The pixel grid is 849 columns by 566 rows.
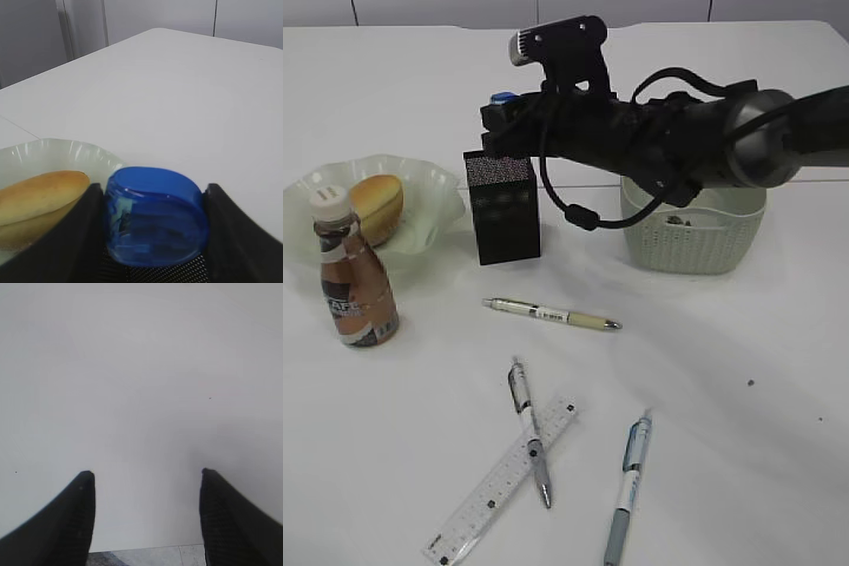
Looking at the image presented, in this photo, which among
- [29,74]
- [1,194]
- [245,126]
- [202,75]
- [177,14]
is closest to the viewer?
[1,194]

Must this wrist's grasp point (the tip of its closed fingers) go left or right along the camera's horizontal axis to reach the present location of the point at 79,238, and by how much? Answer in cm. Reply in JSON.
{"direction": "left", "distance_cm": 2.1}

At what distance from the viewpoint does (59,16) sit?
128.5cm

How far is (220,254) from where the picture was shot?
8.7 cm

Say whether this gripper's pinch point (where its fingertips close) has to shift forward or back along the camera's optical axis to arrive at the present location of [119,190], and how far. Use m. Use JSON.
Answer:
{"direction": "back", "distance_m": 0.020}

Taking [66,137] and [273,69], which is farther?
[273,69]

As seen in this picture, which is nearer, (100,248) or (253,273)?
(253,273)

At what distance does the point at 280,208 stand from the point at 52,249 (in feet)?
1.036

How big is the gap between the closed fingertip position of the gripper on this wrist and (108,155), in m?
0.237

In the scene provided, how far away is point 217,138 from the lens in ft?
1.454

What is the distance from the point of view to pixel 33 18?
1.094m

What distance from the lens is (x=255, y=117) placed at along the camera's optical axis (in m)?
0.483

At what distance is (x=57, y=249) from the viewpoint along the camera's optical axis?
75 millimetres

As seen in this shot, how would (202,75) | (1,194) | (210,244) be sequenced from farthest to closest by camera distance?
(202,75) > (1,194) > (210,244)

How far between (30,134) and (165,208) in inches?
16.89

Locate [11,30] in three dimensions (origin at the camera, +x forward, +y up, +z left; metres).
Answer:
(1.017, 0.385, 0.448)

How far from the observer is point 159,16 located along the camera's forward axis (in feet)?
3.207

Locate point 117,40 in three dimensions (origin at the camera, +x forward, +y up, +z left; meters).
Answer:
(1.156, 0.404, 0.096)

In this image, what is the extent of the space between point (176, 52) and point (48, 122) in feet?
1.359

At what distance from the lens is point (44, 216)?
0.928ft

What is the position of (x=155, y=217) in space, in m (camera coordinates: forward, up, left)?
(0.103, -0.027, -0.005)

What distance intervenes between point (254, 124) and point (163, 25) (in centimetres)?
65.0

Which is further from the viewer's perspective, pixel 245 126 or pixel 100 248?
pixel 245 126

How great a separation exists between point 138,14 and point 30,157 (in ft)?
2.703

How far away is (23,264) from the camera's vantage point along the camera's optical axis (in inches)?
2.70

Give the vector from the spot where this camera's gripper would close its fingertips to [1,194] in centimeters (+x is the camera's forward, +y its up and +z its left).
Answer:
(16.4, -2.9, 13.8)

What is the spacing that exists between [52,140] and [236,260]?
0.332 metres
